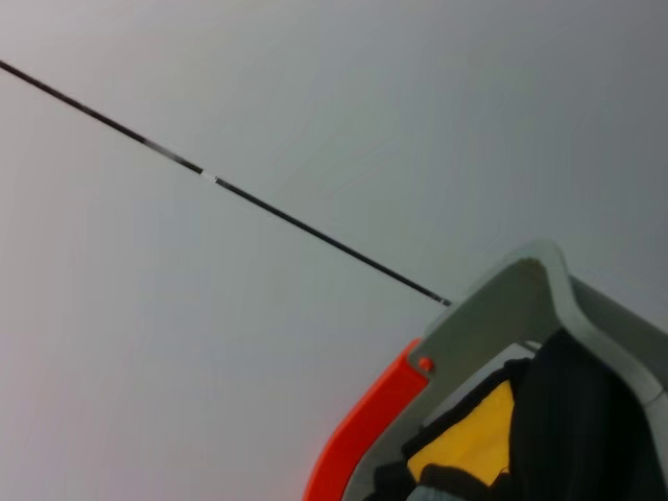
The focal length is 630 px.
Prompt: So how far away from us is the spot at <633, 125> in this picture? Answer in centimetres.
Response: 45.0 cm from the camera.

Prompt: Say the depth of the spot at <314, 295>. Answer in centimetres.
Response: Approximately 43.5 cm.

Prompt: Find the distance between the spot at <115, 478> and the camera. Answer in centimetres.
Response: I'd estimate 42.3 cm.

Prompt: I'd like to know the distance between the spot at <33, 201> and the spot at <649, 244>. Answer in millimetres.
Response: 421 mm or so.

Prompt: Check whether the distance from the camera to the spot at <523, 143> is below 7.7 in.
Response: nope

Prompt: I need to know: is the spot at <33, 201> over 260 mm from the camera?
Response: yep

